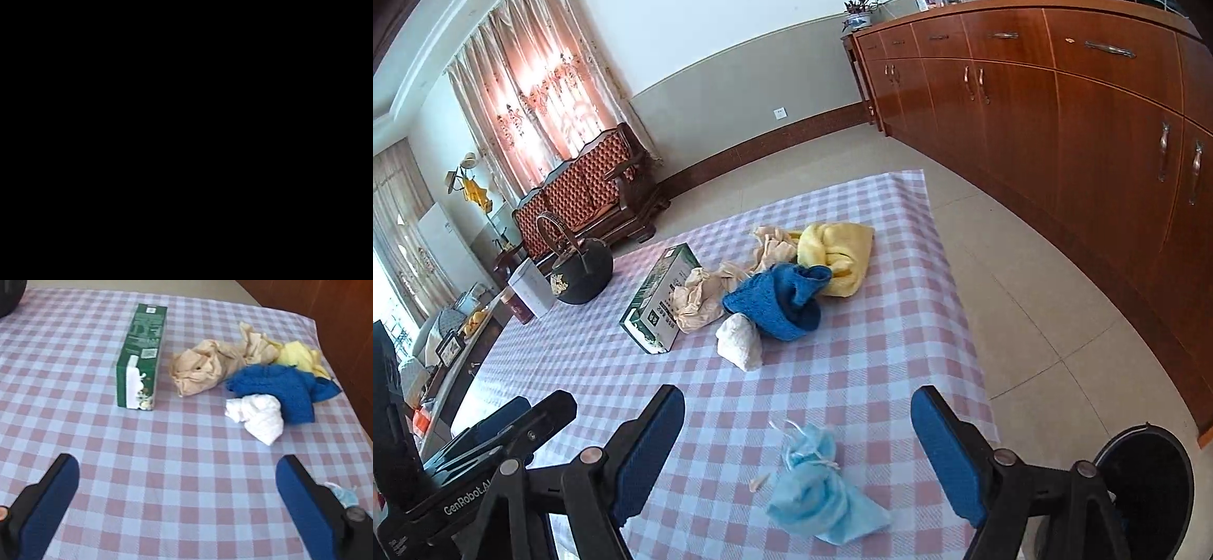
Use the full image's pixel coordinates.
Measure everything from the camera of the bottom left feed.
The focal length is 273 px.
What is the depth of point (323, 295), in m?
1.089
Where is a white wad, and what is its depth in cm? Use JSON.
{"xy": [258, 415], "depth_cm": 23.8}
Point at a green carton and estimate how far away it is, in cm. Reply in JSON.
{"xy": [140, 356], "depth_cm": 25.8}
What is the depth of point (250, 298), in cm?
170.0
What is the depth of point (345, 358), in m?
1.003
